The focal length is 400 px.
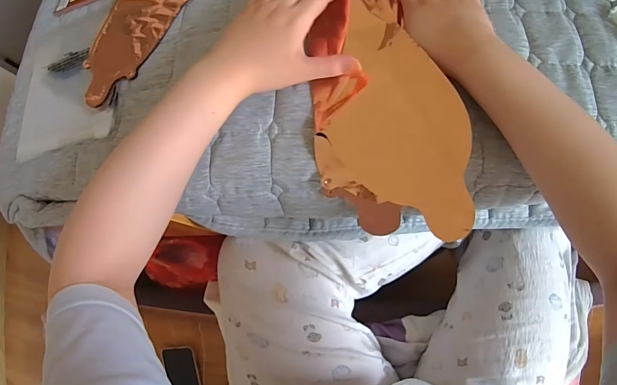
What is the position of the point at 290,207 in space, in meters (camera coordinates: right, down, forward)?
(-0.019, 0.016, 0.409)

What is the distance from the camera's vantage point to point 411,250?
553 millimetres

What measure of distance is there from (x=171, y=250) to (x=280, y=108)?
43.9 centimetres

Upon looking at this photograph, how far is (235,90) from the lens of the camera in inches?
13.38

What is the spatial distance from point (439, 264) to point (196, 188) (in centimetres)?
67.2

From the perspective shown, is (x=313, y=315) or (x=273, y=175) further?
(x=313, y=315)

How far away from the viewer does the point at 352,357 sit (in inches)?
20.15

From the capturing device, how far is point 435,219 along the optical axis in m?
0.315

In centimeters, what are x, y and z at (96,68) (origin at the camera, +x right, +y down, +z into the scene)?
(-27.3, -16.0, 44.9)

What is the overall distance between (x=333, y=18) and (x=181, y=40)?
0.604ft

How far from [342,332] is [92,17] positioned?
1.905 ft

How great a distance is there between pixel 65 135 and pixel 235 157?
253mm

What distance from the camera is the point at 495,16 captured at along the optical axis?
0.355 m

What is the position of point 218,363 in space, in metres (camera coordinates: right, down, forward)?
(-0.167, 0.330, 0.707)

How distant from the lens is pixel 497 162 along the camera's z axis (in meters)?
0.334

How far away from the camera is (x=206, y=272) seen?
643 millimetres

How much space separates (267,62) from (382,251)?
1.022 feet

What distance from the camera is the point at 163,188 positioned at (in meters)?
0.335

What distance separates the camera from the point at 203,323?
0.700m
